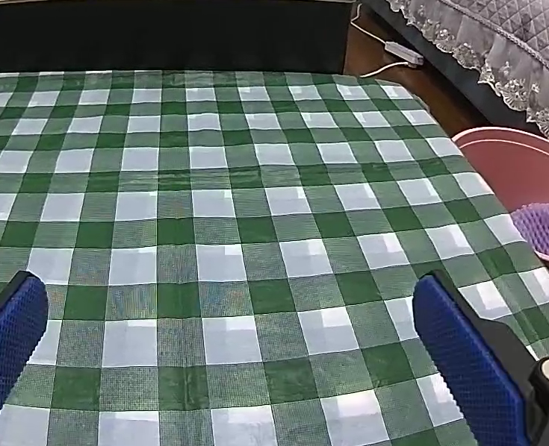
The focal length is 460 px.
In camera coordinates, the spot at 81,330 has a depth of 25.1 cm.
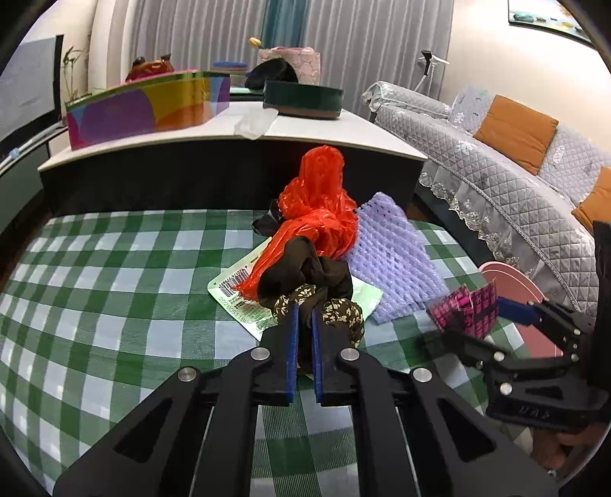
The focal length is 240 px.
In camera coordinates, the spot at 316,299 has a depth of 12.6 cm.
